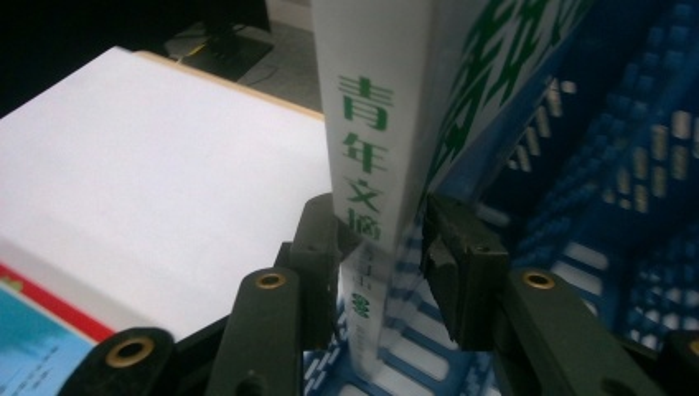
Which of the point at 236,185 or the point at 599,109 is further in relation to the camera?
the point at 236,185

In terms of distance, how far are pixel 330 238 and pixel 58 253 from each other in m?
0.361

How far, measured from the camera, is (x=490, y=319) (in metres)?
0.076

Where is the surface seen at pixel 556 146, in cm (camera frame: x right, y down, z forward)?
(14.8, -3.7, 25.5)

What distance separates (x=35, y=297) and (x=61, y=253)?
1.84 inches

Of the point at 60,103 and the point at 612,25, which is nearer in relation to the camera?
the point at 612,25

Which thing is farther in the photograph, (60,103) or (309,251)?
(60,103)

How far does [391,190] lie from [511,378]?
4.3cm

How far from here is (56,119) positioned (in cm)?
43.4

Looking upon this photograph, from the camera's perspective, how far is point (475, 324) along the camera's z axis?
7.7 centimetres

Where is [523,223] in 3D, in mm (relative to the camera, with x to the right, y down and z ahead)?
(151, 22, 308)

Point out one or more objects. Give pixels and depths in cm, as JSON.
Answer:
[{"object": "thin white book", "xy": [371, 124], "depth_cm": 6.5}]

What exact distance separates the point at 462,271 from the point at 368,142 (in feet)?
0.112

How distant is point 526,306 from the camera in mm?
62

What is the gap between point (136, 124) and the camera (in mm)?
422

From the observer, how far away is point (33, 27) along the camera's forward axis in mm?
1056

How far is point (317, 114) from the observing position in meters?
0.424

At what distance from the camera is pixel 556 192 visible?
0.757 feet
